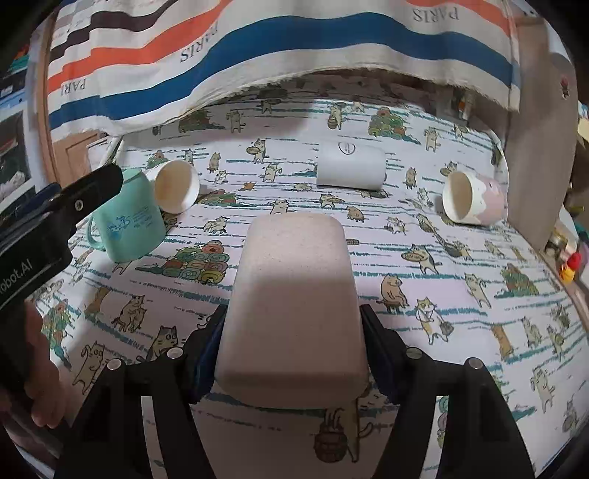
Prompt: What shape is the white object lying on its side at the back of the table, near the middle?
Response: a cylinder

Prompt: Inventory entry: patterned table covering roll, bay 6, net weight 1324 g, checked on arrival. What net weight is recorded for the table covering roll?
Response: 1324 g

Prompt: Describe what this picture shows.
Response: A black gripper holds a pale pink object over a table with a cat-patterned cover, with several cups lying or standing around and a striped cloth hanging at the top.

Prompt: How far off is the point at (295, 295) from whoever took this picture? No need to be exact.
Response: Around 9 centimetres.

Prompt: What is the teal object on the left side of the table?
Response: a mug

